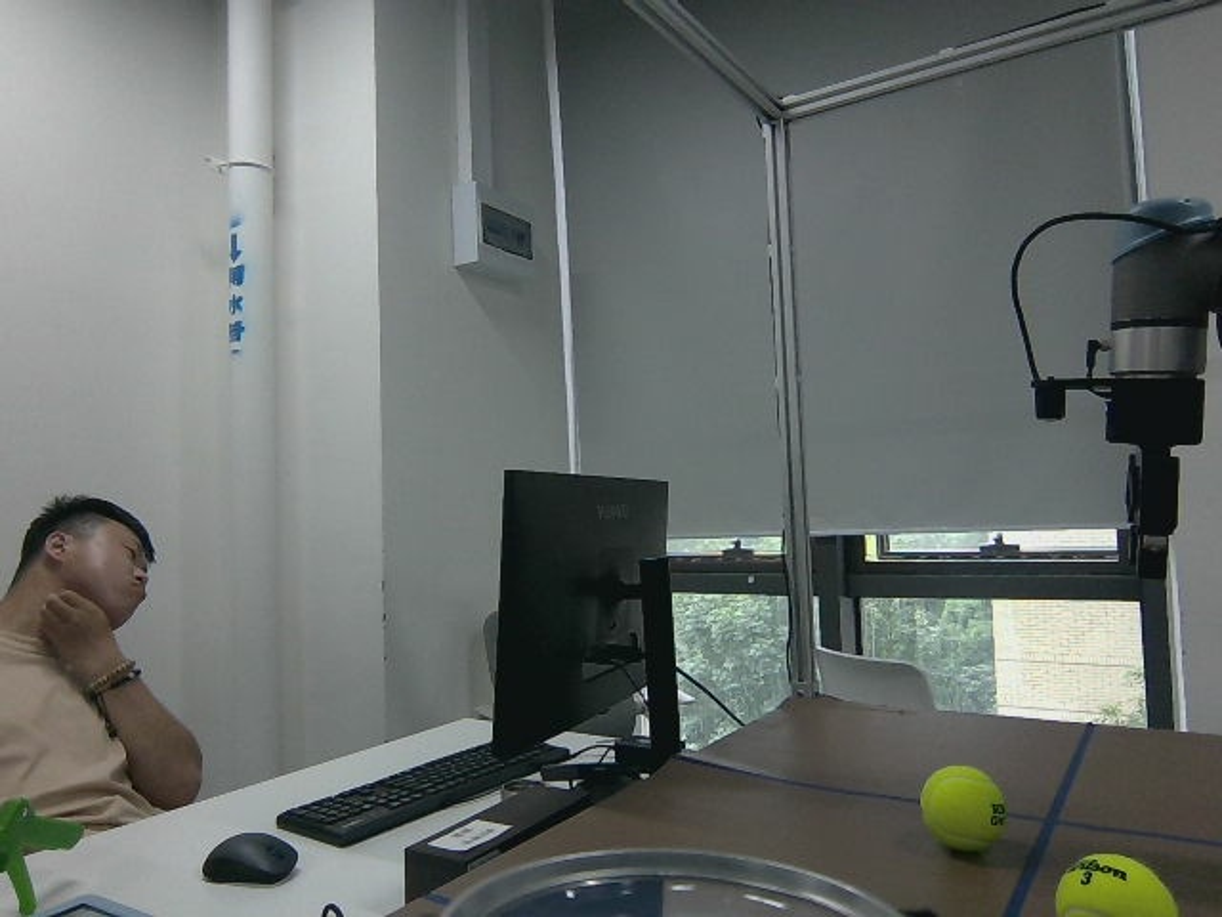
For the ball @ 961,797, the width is 7 cm.
